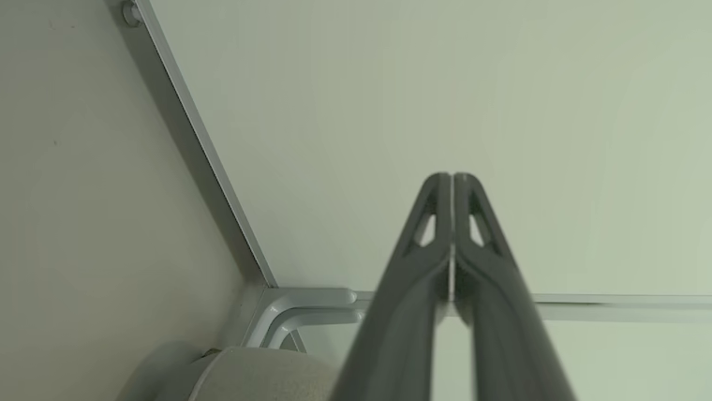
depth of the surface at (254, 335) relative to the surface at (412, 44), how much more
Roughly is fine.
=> ~39 cm.
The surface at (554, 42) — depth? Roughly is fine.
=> ~51 cm.
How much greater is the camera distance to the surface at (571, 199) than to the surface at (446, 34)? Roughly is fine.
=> ~12 cm.
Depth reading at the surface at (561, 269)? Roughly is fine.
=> ~76 cm.
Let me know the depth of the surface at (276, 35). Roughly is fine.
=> ~60 cm.
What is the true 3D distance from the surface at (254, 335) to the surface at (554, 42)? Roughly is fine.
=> ~76 cm.
